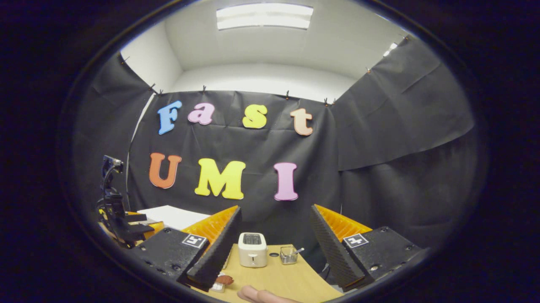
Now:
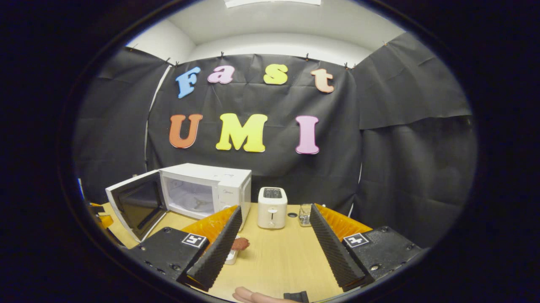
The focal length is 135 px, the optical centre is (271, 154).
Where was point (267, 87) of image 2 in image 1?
[246, 131]
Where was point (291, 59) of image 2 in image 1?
[271, 98]
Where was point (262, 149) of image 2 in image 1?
[241, 196]
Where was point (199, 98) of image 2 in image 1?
[179, 138]
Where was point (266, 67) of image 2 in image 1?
[246, 107]
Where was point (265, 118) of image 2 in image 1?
[243, 165]
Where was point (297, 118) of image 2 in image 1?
[275, 166]
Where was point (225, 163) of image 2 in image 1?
[204, 208]
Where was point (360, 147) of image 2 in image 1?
[339, 188]
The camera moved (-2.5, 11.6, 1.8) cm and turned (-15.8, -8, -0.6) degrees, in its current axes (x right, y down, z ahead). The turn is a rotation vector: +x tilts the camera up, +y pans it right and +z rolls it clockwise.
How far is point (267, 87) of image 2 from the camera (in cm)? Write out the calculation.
Same point in image 1: (246, 131)
Lens distortion: too large to triangulate
Depth by eye ≈ 93.1 cm
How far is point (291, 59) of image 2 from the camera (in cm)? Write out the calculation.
Same point in image 1: (271, 98)
Lens distortion: too large to triangulate
Depth by eye ≈ 92.6 cm
